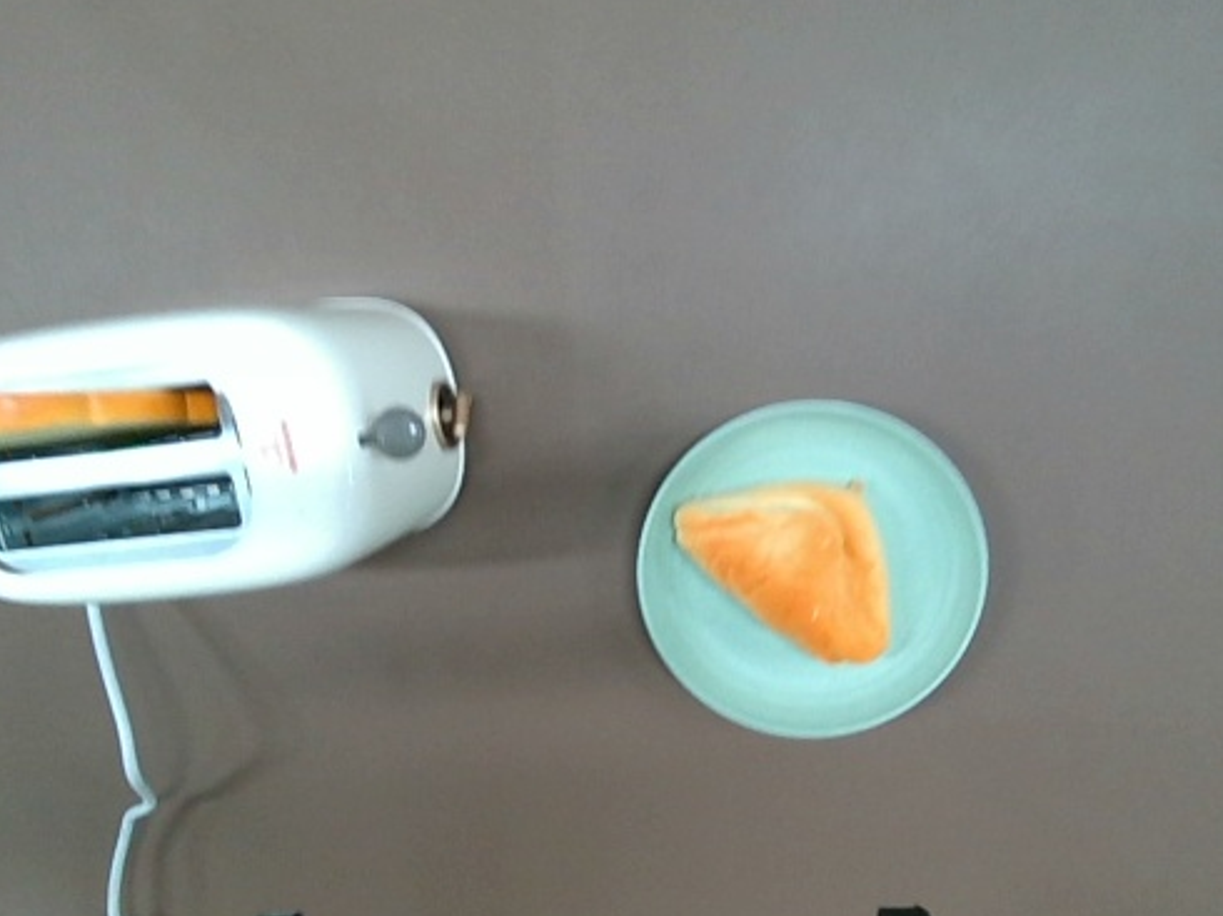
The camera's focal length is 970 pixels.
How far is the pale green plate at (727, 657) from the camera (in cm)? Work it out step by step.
Physical size ≈ 20.2 cm
Edges: (637, 569), (987, 569)
Apparent size = 987 - 637 = 350 px
Distance from the camera = focal length * physical size / apparent size = 970 * 20.2 / 350 = 56.0 cm
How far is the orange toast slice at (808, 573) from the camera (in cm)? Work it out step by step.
Physical size ≈ 10.0 cm
Edges: (716, 580), (888, 568)
Apparent size = sqrt((888 - 716)^2 + (580 - 568)^2) = 172 px
Distance from the camera = focal length * physical size / apparent size = 970 * 10.0 / 172 = 56.4 cm
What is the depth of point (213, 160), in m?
0.56
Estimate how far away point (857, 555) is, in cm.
54.9
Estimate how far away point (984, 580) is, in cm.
55.2
